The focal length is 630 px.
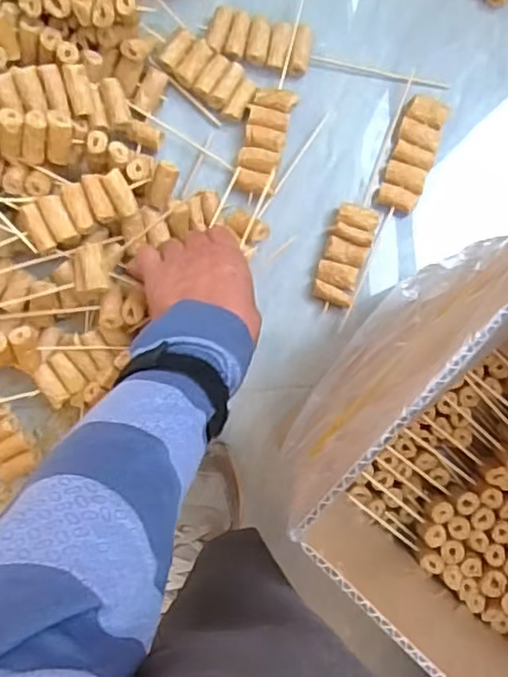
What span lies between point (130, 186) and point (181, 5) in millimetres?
194

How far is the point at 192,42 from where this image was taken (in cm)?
57.6

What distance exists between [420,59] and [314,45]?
0.098 m

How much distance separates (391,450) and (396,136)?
28.2 cm

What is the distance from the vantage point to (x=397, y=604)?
1.533ft

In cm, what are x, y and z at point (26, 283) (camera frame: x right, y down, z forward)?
(-19.6, -4.6, 55.4)

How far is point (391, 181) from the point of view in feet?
1.907

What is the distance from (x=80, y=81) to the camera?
51.5cm

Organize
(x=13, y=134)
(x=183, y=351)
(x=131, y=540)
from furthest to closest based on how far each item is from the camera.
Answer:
1. (x=13, y=134)
2. (x=183, y=351)
3. (x=131, y=540)

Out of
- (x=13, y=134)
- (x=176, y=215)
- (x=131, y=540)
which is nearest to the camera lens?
(x=131, y=540)

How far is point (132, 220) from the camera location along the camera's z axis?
1.789 ft

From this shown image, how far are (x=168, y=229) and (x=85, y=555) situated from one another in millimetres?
365

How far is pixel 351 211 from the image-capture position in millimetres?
575

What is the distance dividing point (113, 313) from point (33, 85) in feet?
0.612

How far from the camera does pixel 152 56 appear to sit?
570 millimetres

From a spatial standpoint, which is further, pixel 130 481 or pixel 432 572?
pixel 432 572

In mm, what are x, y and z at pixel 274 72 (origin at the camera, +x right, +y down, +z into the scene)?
(19, -237, 587)

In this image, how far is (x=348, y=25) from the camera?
59.4 centimetres

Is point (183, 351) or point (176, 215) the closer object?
point (183, 351)

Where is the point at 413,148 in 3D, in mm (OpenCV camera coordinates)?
(144, -170, 581)

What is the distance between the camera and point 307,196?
1.959 feet

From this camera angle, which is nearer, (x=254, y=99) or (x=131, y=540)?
(x=131, y=540)

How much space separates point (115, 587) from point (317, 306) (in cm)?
38.3
